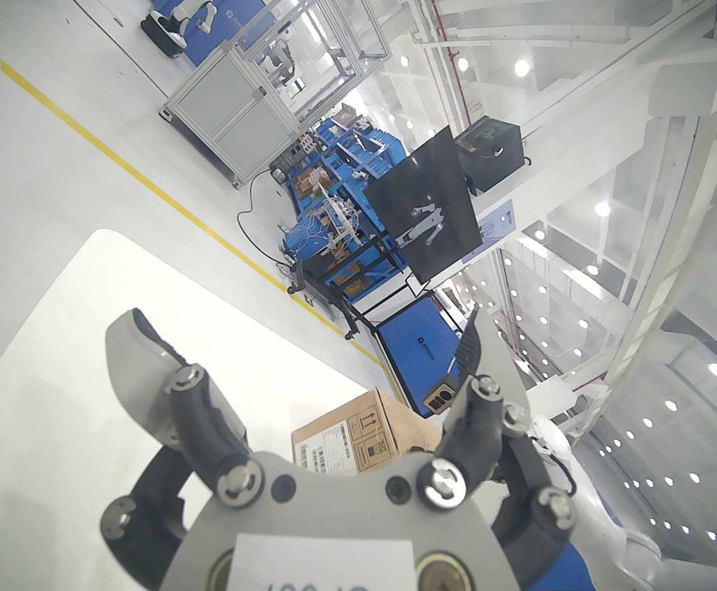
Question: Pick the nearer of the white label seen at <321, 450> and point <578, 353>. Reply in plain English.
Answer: The white label seen at <321, 450> sits closer.

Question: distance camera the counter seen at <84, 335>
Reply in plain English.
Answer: 25cm from the camera.

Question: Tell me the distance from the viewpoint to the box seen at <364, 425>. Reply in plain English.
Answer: Roughly 33cm from the viewpoint.

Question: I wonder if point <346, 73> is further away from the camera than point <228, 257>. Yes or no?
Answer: Yes.

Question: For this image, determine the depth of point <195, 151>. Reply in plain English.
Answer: Roughly 247cm.

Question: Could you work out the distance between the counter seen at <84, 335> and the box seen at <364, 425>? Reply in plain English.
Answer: Looks like 32cm.

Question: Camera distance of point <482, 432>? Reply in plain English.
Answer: Approximately 7cm.

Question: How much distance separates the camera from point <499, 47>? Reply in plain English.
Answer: 360cm or so.

